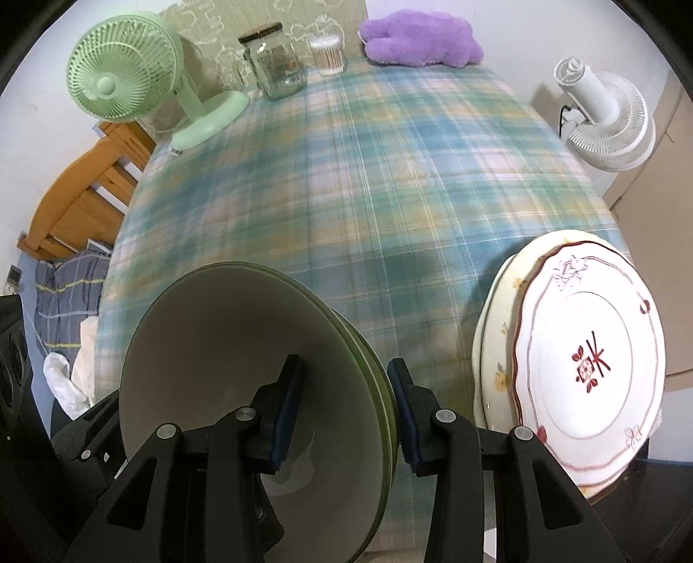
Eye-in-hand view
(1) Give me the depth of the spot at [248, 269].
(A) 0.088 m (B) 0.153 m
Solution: A
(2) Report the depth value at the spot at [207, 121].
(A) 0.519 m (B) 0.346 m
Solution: B
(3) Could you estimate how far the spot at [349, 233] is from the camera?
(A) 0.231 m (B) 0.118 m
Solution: A
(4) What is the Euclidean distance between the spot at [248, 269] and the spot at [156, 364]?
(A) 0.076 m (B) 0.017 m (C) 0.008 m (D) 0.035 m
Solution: A
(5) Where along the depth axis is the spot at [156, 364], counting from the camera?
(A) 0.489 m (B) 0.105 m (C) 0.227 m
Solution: B
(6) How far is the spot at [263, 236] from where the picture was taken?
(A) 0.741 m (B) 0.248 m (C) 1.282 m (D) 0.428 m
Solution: B
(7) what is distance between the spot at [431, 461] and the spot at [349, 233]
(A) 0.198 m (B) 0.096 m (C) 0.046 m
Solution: A
